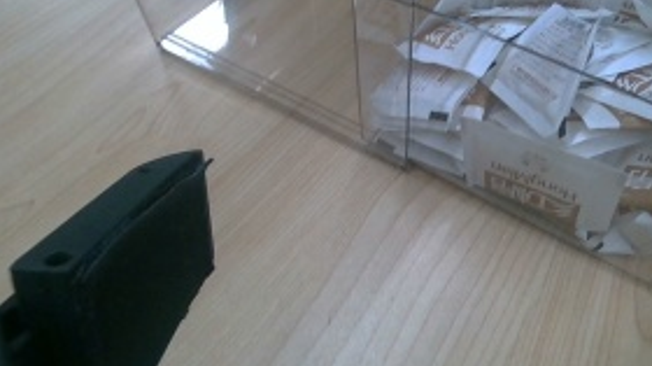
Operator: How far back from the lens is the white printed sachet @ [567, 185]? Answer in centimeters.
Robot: 20.9 cm
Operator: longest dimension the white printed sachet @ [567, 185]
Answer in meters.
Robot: 0.067 m
